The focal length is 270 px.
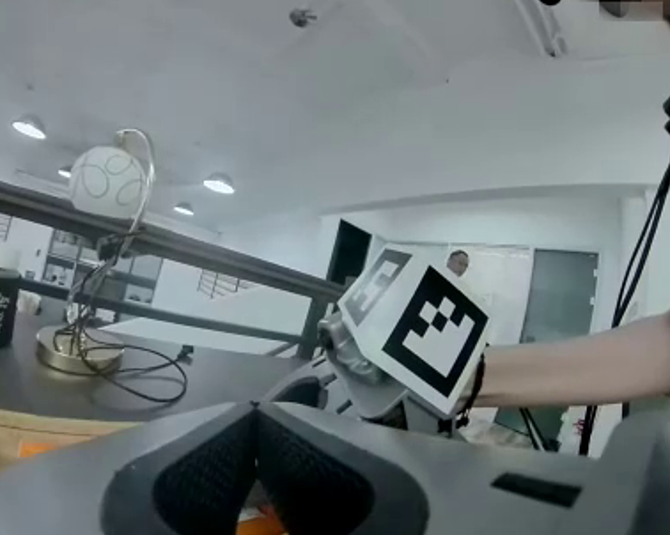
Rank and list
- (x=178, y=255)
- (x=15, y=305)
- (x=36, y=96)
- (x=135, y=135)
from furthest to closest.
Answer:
(x=36, y=96), (x=178, y=255), (x=135, y=135), (x=15, y=305)

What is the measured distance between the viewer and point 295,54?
2622mm

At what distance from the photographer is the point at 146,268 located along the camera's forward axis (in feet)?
15.659

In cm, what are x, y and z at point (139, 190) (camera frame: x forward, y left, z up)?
(34.3, 30.5, 13.0)

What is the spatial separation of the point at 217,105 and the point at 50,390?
4227mm

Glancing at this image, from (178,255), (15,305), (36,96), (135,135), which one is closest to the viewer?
(15,305)

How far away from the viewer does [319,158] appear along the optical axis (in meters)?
4.110

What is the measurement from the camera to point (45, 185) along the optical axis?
3540mm

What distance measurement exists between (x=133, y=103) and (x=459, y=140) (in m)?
4.483

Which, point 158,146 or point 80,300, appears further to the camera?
point 158,146

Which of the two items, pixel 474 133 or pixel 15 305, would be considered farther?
pixel 474 133

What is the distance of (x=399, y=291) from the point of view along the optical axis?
0.137m

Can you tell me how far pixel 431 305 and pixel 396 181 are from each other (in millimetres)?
3316

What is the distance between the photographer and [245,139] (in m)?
4.023

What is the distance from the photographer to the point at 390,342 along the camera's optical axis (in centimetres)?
12.8

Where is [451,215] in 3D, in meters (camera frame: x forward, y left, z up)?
(4.391, -1.904, 0.836)

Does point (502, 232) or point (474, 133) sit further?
point (502, 232)

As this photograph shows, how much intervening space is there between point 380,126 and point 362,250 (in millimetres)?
2239

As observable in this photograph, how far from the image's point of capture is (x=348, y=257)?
4.824 metres

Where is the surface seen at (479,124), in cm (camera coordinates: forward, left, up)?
(254.9, -152.7, 141.6)

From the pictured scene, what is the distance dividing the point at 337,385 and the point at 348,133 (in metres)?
4.132

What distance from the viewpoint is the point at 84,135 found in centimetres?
330.1

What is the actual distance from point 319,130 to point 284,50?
4.662 feet
